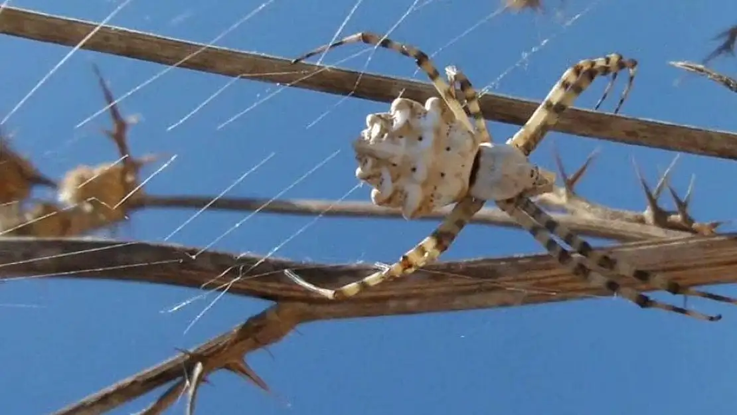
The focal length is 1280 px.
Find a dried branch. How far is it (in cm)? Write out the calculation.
Location: (384, 212)
Opposite edges: (141, 199), (684, 234)
Size in the image = √((684 - 141)² + (234 - 199)²) = 544 px
Actual size ≈ 5.8 cm
Depth = focal length × actual size / size in the image = 1280 × 5.8 / 544 = 13.6 cm
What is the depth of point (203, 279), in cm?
10.6
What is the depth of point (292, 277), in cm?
10.6
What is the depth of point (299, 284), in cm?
10.6
